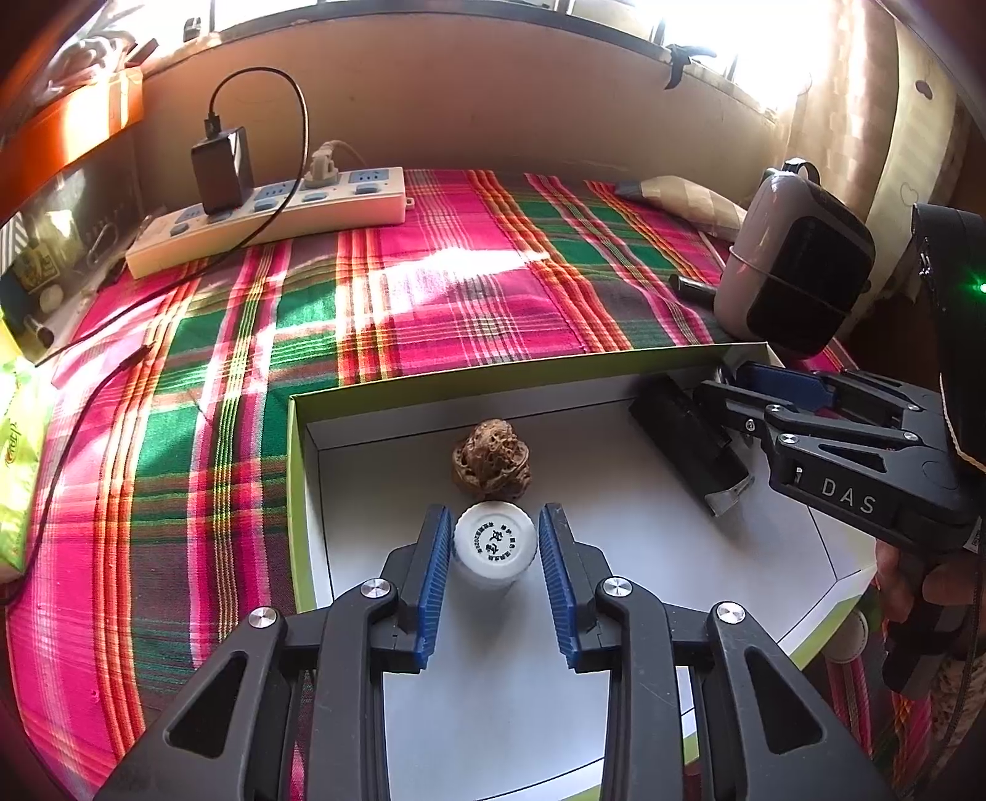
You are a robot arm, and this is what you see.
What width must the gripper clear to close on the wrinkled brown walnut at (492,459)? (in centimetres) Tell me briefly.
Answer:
The wrinkled brown walnut at (492,459) measures 2.6 centimetres across.
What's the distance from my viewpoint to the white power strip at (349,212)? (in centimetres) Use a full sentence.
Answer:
The range from the camera to the white power strip at (349,212) is 23.6 centimetres.
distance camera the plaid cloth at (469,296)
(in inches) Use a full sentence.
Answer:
The estimated depth of the plaid cloth at (469,296) from the camera is 8.2 inches.
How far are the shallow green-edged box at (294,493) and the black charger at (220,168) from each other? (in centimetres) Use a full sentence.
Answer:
A straight line from the shallow green-edged box at (294,493) to the black charger at (220,168) would be 27.1 centimetres long.
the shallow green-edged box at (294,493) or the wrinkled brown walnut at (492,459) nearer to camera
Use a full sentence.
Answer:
In this photo, of the shallow green-edged box at (294,493) and the wrinkled brown walnut at (492,459), the one closer to the camera is the shallow green-edged box.
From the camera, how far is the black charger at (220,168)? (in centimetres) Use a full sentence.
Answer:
From the lens, the black charger at (220,168) is about 18.3 centimetres away.
